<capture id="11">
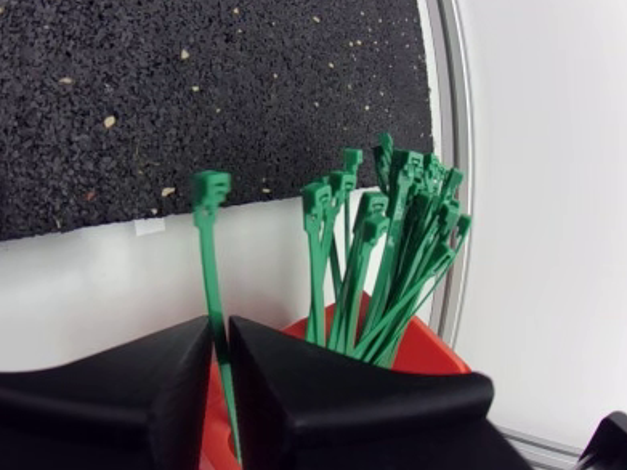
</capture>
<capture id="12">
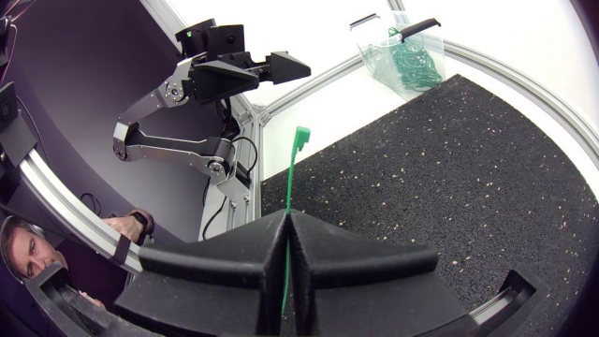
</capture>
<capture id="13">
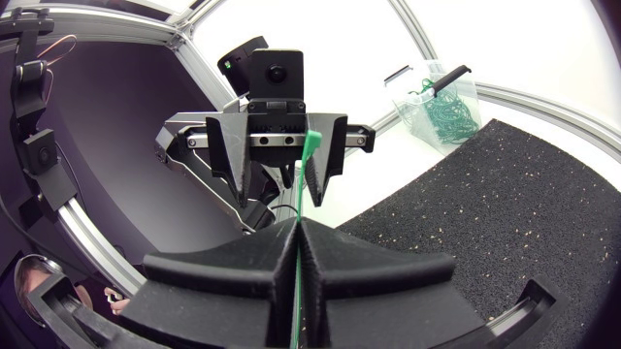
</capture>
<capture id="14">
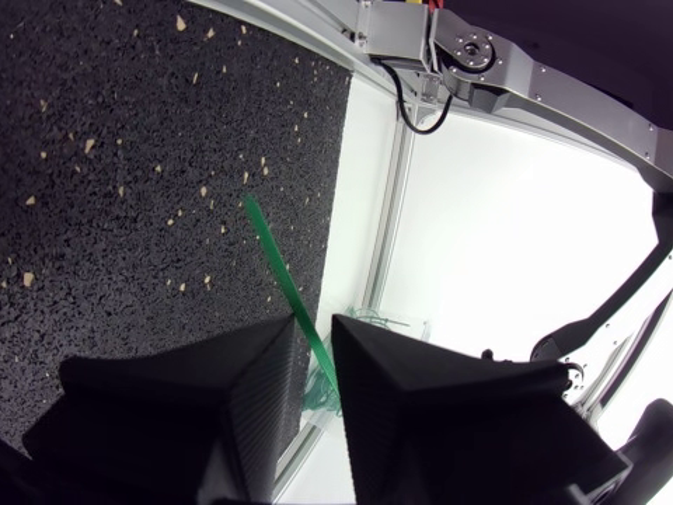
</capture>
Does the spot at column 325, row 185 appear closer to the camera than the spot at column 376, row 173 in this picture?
Yes.
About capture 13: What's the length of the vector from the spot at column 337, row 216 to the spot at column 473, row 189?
About 0.337 m.
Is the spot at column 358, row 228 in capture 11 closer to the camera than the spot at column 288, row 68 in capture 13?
Yes.
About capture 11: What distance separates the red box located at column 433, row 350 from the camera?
About 0.189 m.
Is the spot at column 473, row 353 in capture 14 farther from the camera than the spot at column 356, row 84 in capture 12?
Yes.
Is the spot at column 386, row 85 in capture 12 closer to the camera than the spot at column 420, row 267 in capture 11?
No.
